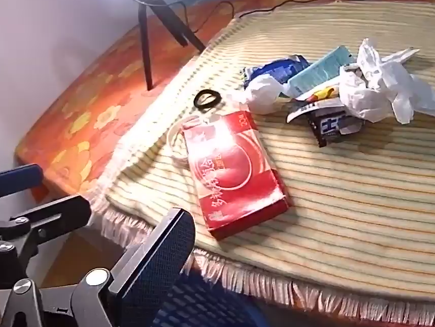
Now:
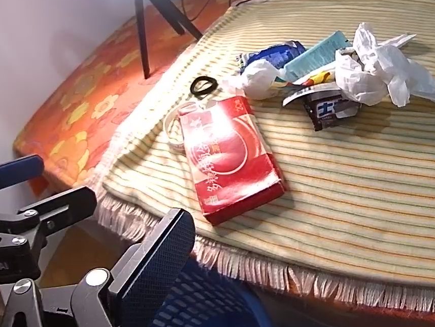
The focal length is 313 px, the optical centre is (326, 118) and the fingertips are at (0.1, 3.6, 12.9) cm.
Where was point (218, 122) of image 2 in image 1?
[222, 137]
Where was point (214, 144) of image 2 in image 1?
[219, 159]
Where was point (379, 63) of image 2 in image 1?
[384, 81]
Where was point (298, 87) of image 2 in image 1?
[302, 103]
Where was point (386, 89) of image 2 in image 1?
[390, 106]
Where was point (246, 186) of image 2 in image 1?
[251, 202]
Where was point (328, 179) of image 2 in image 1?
[332, 195]
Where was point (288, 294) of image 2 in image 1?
[292, 308]
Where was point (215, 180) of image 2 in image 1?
[220, 195]
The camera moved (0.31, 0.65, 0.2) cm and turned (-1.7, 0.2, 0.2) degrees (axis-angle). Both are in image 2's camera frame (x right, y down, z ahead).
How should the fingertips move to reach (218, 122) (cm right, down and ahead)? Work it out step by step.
Match in image 1: (222, 137)
Lens distortion: small
With the camera's turn undone = (222, 137) rotated by (1.7, -0.2, -0.2) degrees = (221, 128)
Parallax in y = 128 - 122 = 6 px, too small to triangulate
Depth: about 32.0 cm
Right of the camera: about -11.5 cm
Down from the camera: about 0.5 cm
Offset = (right, down, depth) - fingertips = (-11.5, 0.5, 32.0) - (0.1, 3.6, 12.9) = (-11.6, -3.1, 19.1) cm
Between the fingers? no
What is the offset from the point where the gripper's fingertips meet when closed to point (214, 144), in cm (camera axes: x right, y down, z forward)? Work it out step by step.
Match in image 1: (219, 159)
Lens distortion: small
With the camera's turn undone = (219, 159) rotated by (1.7, -0.2, -0.2) degrees = (218, 150)
Parallax in y = 150 - 144 = 6 px, too small to triangulate
Depth: about 30.0 cm
Right of the camera: about -11.2 cm
Down from the camera: about 2.6 cm
Offset = (right, down, depth) - fingertips = (-11.2, 2.6, 30.0) - (0.1, 3.6, 12.9) = (-11.3, -1.0, 17.1) cm
Between the fingers? no
